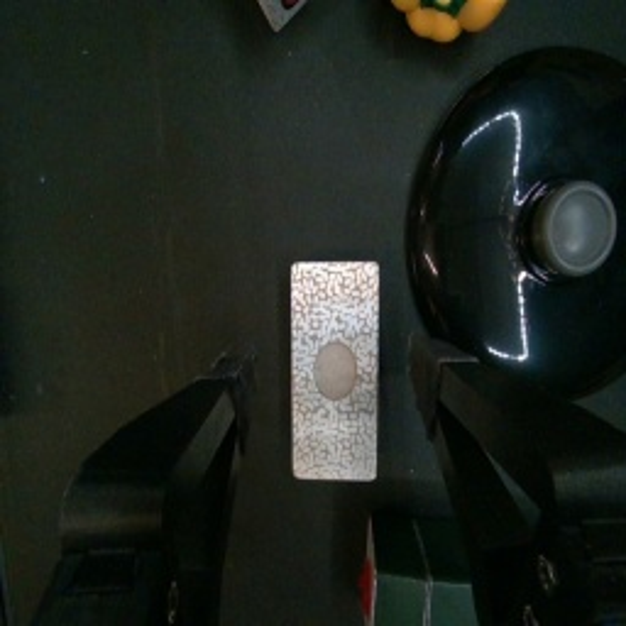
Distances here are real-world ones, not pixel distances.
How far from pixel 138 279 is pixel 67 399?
6.2 centimetres

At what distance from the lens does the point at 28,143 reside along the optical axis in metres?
0.194

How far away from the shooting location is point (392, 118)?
182 millimetres

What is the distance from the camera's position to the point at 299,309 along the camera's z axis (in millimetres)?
168

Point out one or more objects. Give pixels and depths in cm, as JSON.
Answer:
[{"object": "flat-lying egg block", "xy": [336, 372], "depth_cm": 16.8}]

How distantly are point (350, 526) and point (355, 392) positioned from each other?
6.1cm

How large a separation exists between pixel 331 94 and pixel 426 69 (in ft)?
0.149

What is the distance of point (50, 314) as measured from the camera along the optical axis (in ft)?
0.649

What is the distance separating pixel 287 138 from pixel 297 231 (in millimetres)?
34

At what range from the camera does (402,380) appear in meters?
0.188

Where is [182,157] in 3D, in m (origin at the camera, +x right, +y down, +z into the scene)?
(-0.066, -0.057, 0.189)

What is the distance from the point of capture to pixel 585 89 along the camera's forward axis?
16.5 centimetres

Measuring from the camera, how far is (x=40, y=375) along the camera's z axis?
199 millimetres

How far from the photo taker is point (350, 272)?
0.165m

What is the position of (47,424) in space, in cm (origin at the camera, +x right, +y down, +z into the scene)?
(-14.1, 4.5, 20.0)
